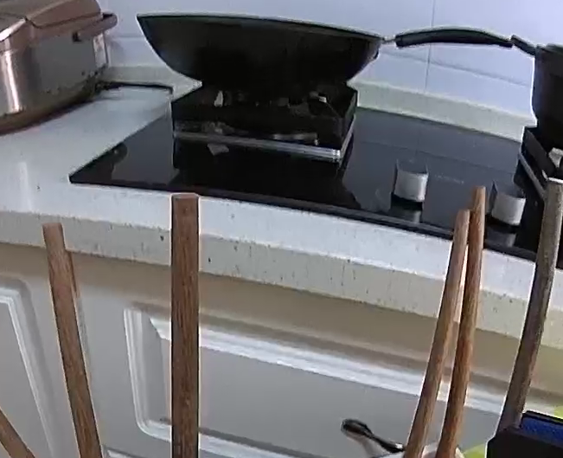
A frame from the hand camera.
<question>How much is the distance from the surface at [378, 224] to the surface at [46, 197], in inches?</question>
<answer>About 12.7 in apart.</answer>
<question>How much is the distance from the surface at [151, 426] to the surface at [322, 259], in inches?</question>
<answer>About 13.3 in apart.</answer>
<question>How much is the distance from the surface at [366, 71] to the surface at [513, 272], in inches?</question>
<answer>About 23.2 in apart.</answer>
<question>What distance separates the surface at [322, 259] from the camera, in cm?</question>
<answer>42.6 cm, roughly.</answer>
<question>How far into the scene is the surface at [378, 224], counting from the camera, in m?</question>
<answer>About 0.484 m.</answer>
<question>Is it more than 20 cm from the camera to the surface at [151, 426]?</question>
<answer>yes</answer>
